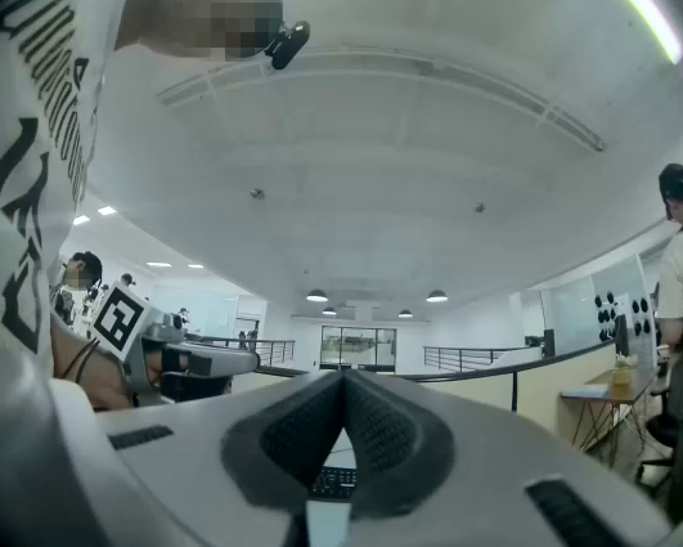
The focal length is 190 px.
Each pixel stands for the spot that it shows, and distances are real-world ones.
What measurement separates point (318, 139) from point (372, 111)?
2.631 feet

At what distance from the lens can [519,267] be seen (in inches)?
118.92

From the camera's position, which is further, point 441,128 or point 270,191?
point 270,191

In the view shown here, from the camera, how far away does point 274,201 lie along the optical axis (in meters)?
3.338

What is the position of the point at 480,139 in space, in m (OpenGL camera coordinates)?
(1.846, 1.791, -1.921)

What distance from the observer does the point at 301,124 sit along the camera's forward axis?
2.075m

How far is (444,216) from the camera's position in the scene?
339.1 cm

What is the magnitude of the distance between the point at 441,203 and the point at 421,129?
4.906 feet

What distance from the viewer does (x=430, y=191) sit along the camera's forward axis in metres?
2.904

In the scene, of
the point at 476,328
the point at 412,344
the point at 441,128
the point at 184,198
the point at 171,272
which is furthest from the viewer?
the point at 412,344

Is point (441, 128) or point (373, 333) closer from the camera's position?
point (441, 128)

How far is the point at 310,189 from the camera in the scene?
3108 millimetres

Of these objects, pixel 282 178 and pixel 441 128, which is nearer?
pixel 441 128

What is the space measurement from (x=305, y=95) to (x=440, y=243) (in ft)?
12.847

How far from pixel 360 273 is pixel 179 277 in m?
5.953

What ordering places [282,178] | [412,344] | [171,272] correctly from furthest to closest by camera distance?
1. [412,344]
2. [171,272]
3. [282,178]

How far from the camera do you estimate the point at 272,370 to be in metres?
1.040

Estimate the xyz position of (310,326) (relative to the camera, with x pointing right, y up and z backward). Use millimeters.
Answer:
(-1133, -1938, -6902)

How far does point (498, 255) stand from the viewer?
361.2 centimetres

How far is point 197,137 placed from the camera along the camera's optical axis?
2019mm

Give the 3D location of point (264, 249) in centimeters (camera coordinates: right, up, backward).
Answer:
(-180.9, 57.2, -433.7)

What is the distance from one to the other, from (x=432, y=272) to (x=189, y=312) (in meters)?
7.487

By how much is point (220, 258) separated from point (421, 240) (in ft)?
13.500
